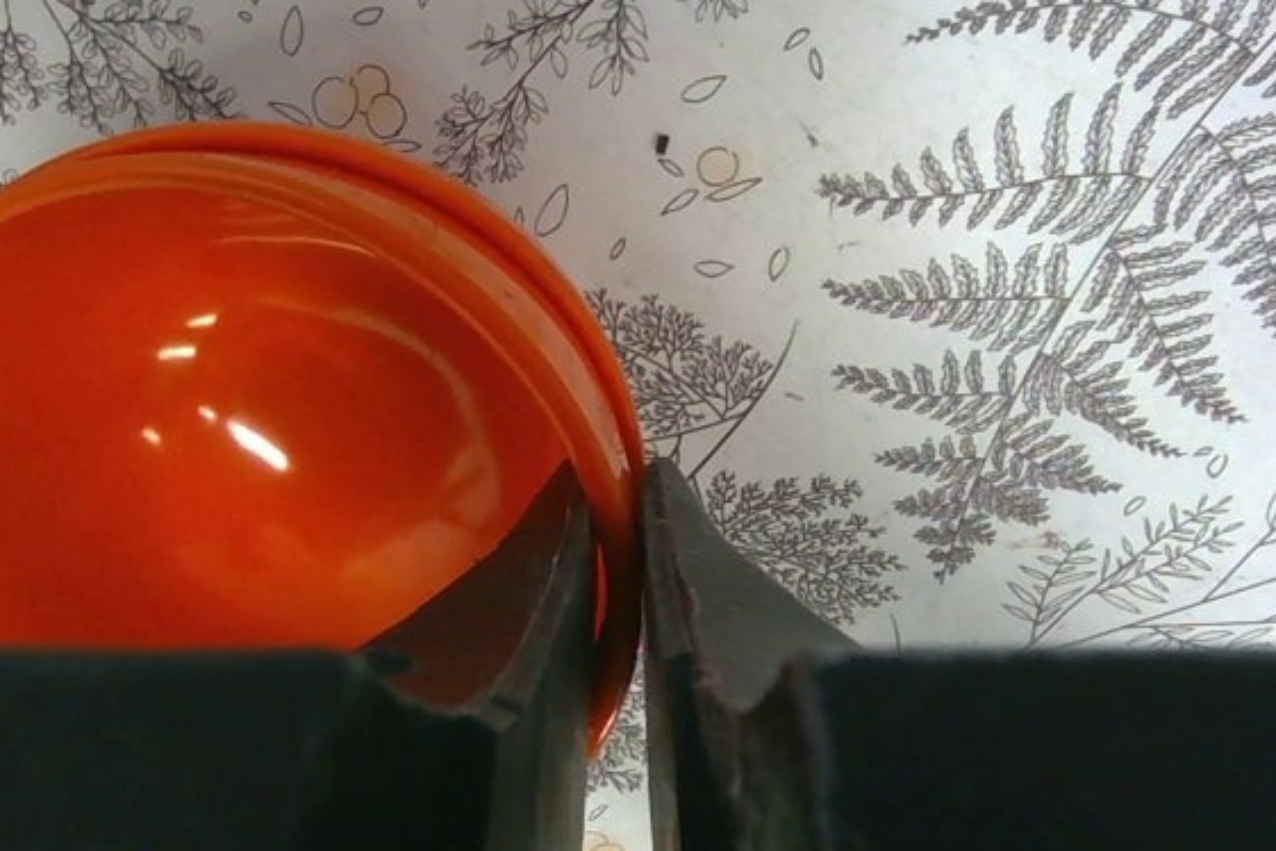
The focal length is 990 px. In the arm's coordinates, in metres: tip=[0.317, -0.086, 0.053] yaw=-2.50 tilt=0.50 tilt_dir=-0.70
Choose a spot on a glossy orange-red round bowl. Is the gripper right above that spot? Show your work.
Glossy orange-red round bowl: pixel (249, 372)
Going straight down, the gripper lands at: (618, 480)
Gap right in the picture: about -0.067 m
Gap up in the picture: about 0.007 m
Picture right, in the arm's axes = (cos(yaw), sin(yaw)) = (cos(-2.50), sin(-2.50)) = (-0.801, -0.598)
Picture up, in the arm's axes = (-sin(yaw), cos(yaw)) = (0.598, -0.801)
Move = gap right * picture right + gap up * picture up = -0.067 * (-0.801, -0.598) + 0.007 * (0.598, -0.801) = (0.058, 0.034) m
New position = tip + move = (0.317, -0.086) + (0.058, 0.034) = (0.375, -0.052) m
Length of the move = sqrt(0.058^2 + 0.034^2) = 0.067 m
Lined up (within 0.02 m)? 0.067 >= 0.02, so no
